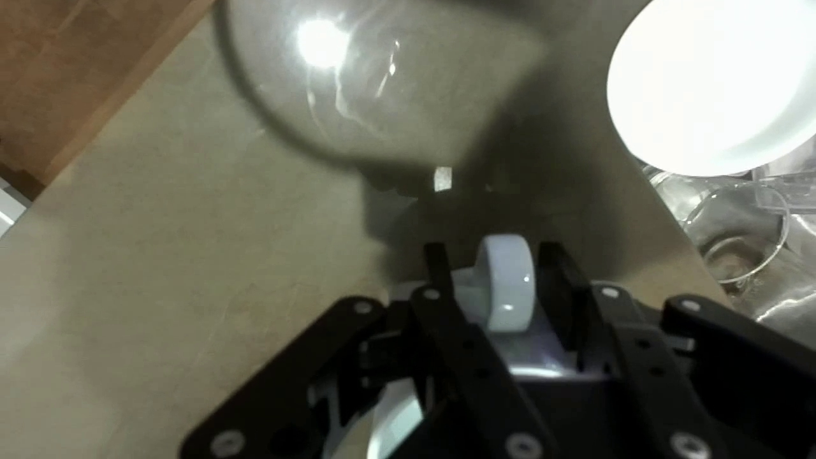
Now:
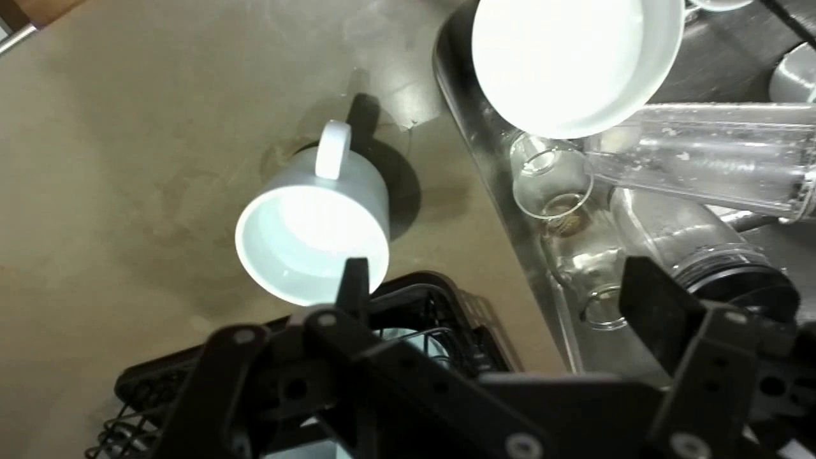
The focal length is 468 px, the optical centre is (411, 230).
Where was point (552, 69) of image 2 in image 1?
[707, 83]
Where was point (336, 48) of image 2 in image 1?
[452, 122]
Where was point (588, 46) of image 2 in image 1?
[752, 40]
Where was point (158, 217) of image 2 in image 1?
hidden
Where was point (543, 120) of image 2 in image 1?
[709, 153]
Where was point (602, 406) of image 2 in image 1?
on the gripper
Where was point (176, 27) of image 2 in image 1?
[209, 155]
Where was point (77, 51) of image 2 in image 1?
[76, 227]
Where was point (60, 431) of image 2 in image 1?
out of view
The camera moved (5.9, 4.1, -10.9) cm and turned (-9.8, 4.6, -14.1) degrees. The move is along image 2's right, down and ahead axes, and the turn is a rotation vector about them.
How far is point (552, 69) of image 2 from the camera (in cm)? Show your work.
Match in image 1: (707, 83)
Lens distortion: small
With the camera's turn undone = (707, 83) rotated by (9.8, -4.6, 14.1) degrees = (708, 75)
Shift in x = 708 − 552 = 156 px
Pixels from centre = 708 − 411 = 297 px
Depth = (focal length × move right − pixels from centre × move ahead) / shift = (468 × 5.9 − 297 × (-10.9)) / 156 = (2761.2 − (-3237.3)) / 156 = 5998.5 / 156 = 38.5 cm
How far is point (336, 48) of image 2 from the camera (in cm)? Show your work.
Match in image 1: (452, 122)
Lens distortion: small
With the camera's turn undone = (452, 122) rotated by (9.8, -4.6, 14.1) degrees = (452, 45)
Shift in x = 452 − 336 = 116 px
Pixels from centre = 452 − 411 = 41 px
Depth = (focal length × move right − pixels from centre × move ahead) / shift = (468 × 5.9 − 41 × (-10.9)) / 116 = (2761.2 − (-446.9)) / 116 = 3208.1 / 116 = 27.7 cm
